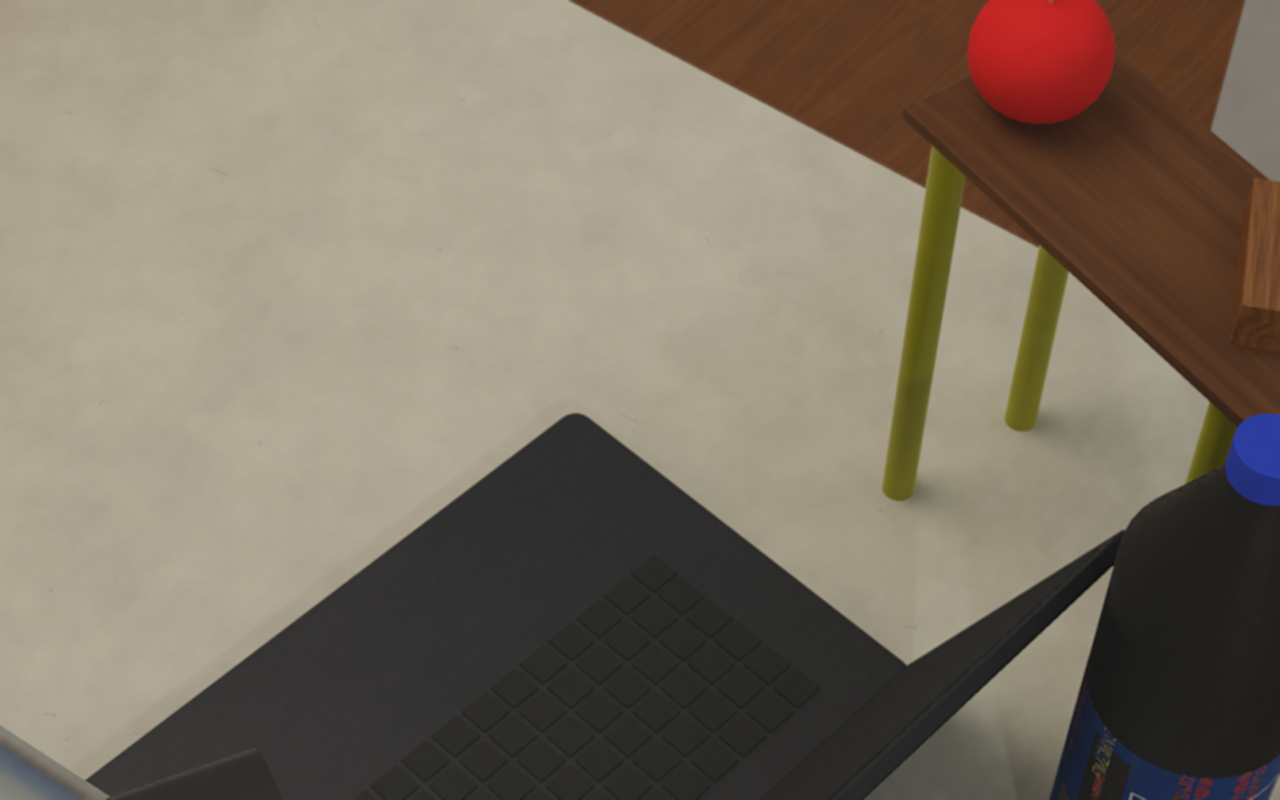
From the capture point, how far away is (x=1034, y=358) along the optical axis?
1242 mm

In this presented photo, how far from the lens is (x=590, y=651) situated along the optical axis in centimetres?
118.0

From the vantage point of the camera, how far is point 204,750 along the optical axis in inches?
44.92

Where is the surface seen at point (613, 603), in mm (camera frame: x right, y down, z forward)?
(-13, 99, 1197)

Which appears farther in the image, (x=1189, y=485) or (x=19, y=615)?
(x=19, y=615)

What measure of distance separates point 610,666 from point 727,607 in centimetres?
6.7

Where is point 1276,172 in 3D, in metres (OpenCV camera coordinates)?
(0.445, -0.159, 1.712)

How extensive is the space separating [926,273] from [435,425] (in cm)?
29.5

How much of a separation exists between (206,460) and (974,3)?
5.298ft

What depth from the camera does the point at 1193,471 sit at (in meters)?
1.01

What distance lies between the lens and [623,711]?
115.8cm

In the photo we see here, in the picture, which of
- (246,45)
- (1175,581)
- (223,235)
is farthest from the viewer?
(246,45)

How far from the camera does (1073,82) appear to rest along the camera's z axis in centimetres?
103.0

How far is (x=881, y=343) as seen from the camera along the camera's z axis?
1.33 metres

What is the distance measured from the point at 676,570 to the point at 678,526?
0.03m

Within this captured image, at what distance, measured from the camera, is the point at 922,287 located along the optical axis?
1.14m

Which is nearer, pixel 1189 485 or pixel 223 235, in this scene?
pixel 1189 485

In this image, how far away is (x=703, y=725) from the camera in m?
1.15

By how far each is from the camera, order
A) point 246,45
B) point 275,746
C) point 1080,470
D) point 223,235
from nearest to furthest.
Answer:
point 275,746 < point 1080,470 < point 223,235 < point 246,45

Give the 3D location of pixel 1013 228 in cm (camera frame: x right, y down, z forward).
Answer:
(37.7, -17.3, 247.4)

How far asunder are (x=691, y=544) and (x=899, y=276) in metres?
0.23
